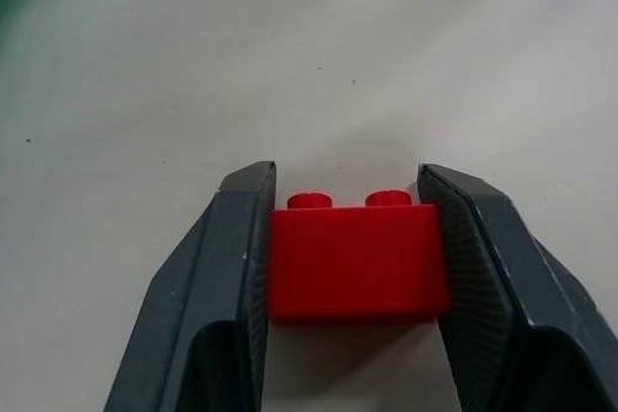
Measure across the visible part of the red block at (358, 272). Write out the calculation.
Actual span ~ 2.2 cm
Edge pixels: (358, 206), (358, 324)
Span in pixels = 324 - 206 = 118 px
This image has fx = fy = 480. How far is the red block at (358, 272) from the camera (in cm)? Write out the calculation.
Distance from the camera = focal length * actual span / span in pixels = 480 * 2.2 / 118 = 8.9 cm
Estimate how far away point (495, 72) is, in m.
0.113
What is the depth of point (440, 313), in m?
0.087
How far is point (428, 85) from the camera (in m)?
0.113
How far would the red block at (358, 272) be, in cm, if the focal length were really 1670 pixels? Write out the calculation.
Distance from the camera = focal length * actual span / span in pixels = 1670 * 2.2 / 118 = 31.1 cm
